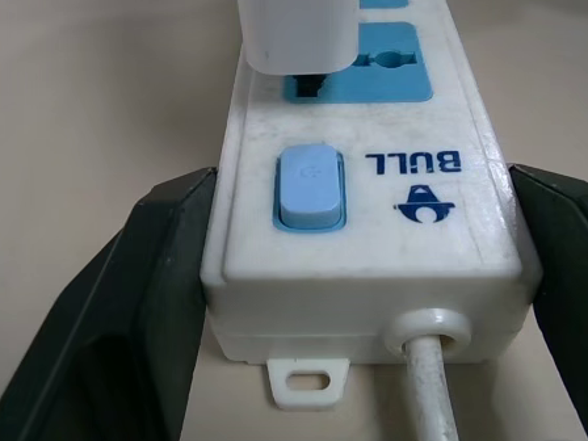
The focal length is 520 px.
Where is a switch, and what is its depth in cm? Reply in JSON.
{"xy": [311, 184], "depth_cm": 9.1}
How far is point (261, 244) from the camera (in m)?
0.086
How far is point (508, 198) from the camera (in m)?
0.092
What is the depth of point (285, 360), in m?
0.101
